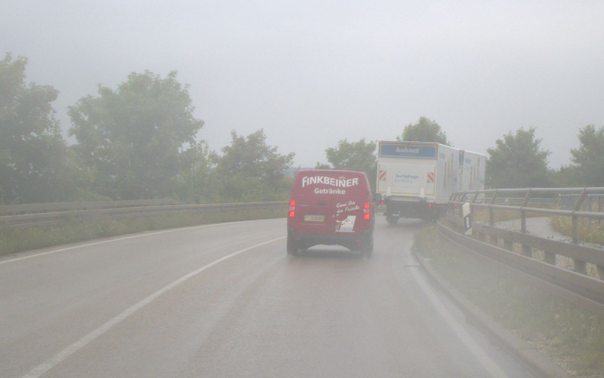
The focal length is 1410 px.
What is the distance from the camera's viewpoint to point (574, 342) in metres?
13.2

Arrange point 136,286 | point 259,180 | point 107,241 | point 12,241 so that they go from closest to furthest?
1. point 136,286
2. point 12,241
3. point 107,241
4. point 259,180

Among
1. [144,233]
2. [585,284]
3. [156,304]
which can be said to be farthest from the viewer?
[144,233]

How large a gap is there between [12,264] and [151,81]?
3277cm

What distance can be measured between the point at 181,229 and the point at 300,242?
1607cm

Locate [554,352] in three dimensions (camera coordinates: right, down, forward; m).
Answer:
(2.27, 1.46, 12.69)

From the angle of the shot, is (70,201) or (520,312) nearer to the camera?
(520,312)

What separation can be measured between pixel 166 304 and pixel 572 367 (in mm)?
7956

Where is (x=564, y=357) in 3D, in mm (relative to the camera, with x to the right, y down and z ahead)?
(2321, 1478, 12488)

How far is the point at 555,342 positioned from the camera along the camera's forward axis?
13549mm

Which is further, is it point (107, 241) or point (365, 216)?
point (107, 241)

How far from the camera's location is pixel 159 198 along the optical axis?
57315 mm

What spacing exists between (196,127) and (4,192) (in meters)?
17.1

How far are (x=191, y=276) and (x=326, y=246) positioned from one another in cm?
595

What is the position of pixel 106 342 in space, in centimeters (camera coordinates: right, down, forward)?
(-197, 153, 1422)

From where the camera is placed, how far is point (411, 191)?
58.6 metres

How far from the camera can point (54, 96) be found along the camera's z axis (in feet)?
139

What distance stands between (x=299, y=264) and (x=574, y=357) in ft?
58.8

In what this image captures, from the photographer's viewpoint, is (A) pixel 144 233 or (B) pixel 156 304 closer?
(B) pixel 156 304

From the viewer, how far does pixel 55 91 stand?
143 feet

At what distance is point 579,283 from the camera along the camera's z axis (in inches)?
534

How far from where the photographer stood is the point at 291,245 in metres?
30.0

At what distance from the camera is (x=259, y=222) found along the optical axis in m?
57.9
